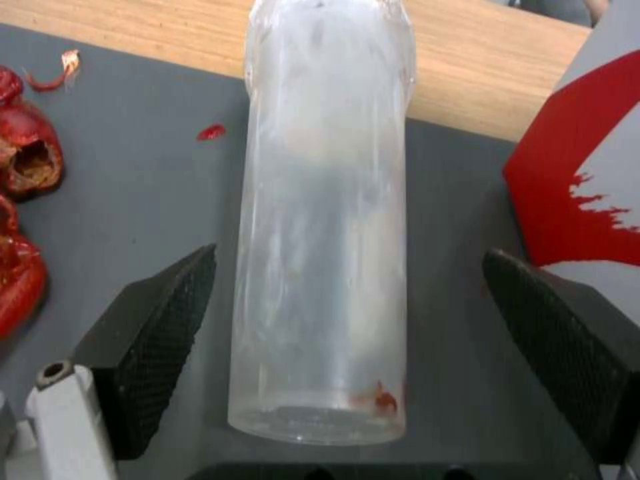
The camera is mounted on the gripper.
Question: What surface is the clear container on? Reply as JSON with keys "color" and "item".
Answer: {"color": "dark gray", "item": "mat"}

Question: Which of the small red scrap @ (x=382, y=401) or the point @ (x=587, y=181) is the shorter distance from the camera? Return JSON.
Answer: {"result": "small red scrap"}

Question: How far is the spot at (x=299, y=243) from where the picture was taken (inches)? Return JSON.
Answer: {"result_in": 4.1}

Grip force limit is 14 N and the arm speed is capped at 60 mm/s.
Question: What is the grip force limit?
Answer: The grip force limit is 14 N.

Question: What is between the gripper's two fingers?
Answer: A translucent plastic container

Question: The spot at (x=267, y=132): how much farther than the spot at (x=44, y=401) (inches)? Return JSON.
Answer: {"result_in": 2.4}

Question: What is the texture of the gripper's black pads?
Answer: The black pads have a fine, textured grid-like surface.

